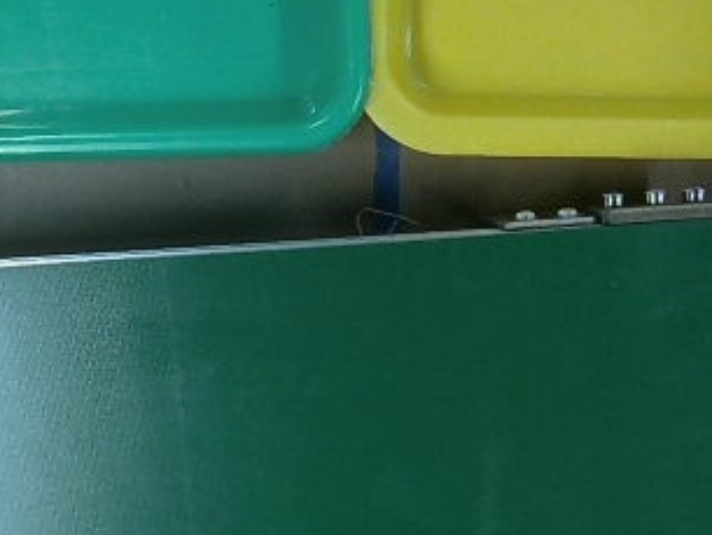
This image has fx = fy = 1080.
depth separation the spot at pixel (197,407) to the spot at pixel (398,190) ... 5.8 cm
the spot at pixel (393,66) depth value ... 41.1 cm
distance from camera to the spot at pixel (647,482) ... 38.5 cm
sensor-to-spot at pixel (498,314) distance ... 37.9 cm
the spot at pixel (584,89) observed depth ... 43.5 cm
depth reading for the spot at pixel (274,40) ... 42.9 cm
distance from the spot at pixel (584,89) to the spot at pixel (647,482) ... 15.7 cm
